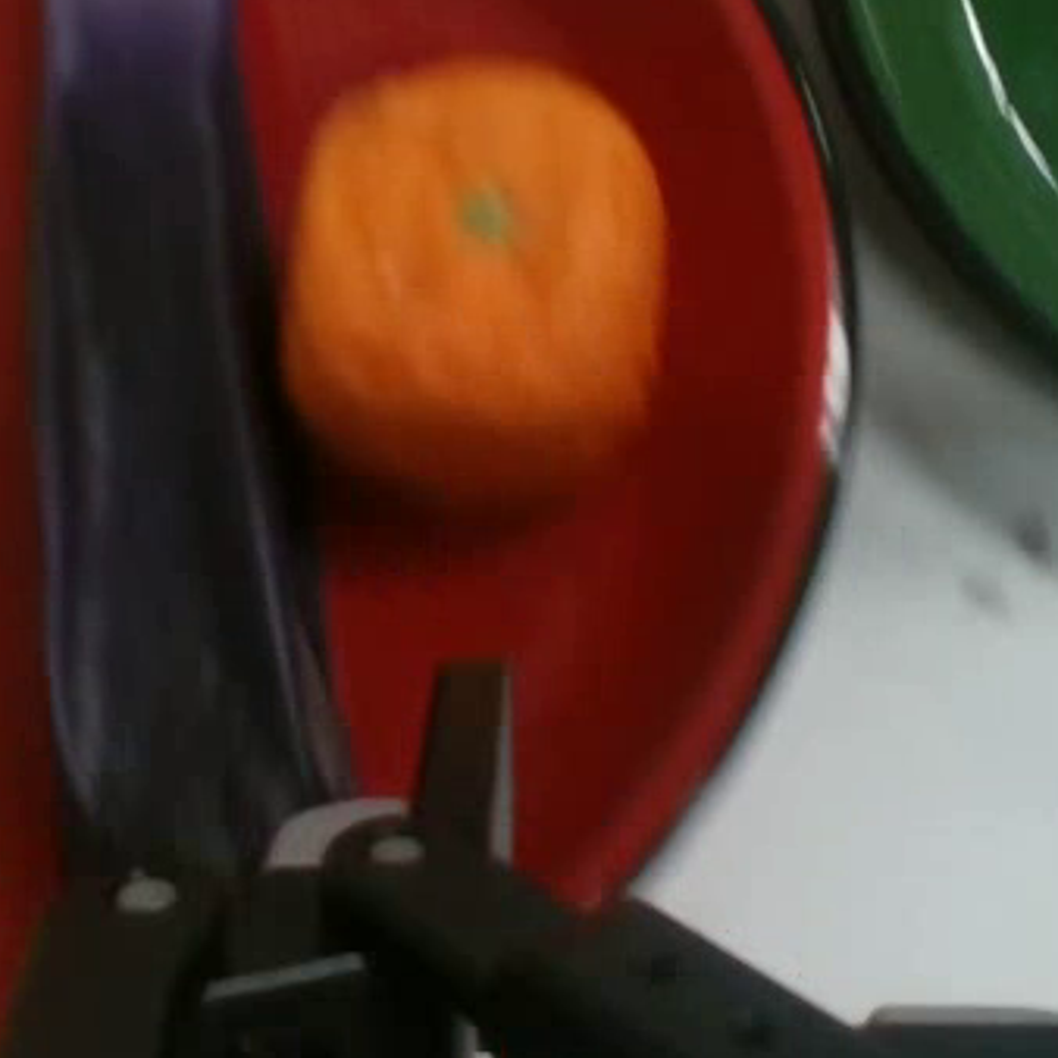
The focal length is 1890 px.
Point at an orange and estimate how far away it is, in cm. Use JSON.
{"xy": [480, 267], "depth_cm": 24.9}
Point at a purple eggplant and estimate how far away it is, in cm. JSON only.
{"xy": [148, 411], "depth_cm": 25.7}
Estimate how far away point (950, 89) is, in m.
0.293
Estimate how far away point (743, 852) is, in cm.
27.9
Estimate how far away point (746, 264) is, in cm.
27.8
